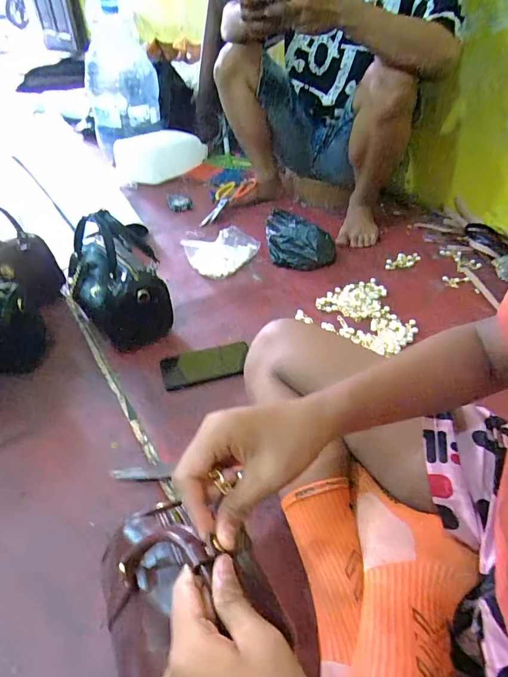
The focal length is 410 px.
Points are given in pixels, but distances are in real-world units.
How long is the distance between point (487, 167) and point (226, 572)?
133.6 cm

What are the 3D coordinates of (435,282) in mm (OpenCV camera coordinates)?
(457, -142, 1029)

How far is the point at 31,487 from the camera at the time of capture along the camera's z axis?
579 millimetres

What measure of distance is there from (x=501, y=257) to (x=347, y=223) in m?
0.420

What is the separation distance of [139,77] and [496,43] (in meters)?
1.329

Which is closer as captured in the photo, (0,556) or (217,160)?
(0,556)

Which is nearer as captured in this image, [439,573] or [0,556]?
[439,573]

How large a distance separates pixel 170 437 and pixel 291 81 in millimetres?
1163

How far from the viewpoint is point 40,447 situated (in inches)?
24.95

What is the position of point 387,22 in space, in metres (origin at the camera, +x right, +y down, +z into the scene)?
(0.271, -0.640, 0.829)

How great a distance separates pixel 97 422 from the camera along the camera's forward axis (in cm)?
67.6

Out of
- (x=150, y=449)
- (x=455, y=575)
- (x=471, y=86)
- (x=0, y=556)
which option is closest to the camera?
(x=455, y=575)

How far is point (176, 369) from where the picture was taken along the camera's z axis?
750 mm

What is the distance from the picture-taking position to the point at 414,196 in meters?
1.388

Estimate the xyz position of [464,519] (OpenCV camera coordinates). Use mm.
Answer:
(210, 181, 408)

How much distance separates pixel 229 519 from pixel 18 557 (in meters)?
0.384

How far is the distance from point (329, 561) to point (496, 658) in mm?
160

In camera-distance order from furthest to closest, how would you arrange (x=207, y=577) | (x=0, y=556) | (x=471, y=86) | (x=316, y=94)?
(x=316, y=94)
(x=471, y=86)
(x=0, y=556)
(x=207, y=577)

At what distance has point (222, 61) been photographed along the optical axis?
1.174 metres

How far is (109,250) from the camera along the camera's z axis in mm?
730

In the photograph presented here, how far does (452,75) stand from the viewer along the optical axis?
102.0 centimetres

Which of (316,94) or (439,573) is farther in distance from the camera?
(316,94)

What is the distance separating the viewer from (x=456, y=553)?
0.410 metres
